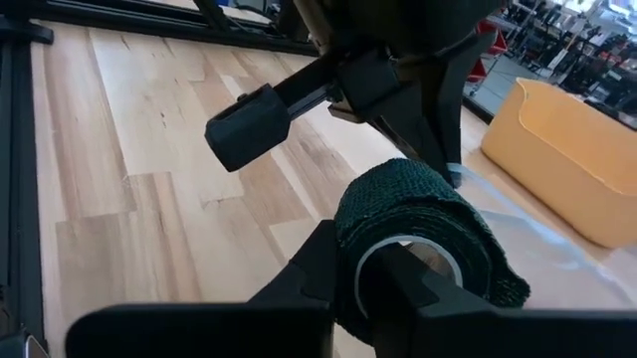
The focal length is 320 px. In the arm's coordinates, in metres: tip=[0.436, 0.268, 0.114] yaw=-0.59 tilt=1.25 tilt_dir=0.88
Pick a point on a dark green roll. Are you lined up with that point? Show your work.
Dark green roll: pixel (399, 200)
Where the gripper would land, going straight down: (351, 236)
Offset right in the image ~ 0.004 m
Offset up in the image ~ -0.008 m (measured parallel to the ground, though from here the point appears above the landing spot)
Image right, in the arm's axes = (cos(yaw), sin(yaw)) = (cos(-0.59), sin(-0.59)) = (0.831, -0.556)
Image up, in the arm's axes = (-sin(yaw), cos(yaw)) = (0.556, 0.831)
Move = offset right * image right + offset up * image up = 0.004 * (0.831, -0.556) + (-0.008) * (0.556, 0.831) = (-0.001, -0.009) m
New position = tip + move = (0.436, 0.268) + (-0.001, -0.009) = (0.435, 0.259) m
Distance to move = sqrt((-0.001)**2 + (-0.009)**2) = 0.009 m
Lined up (within 0.02 m)? 0.009 < 0.02, so yes
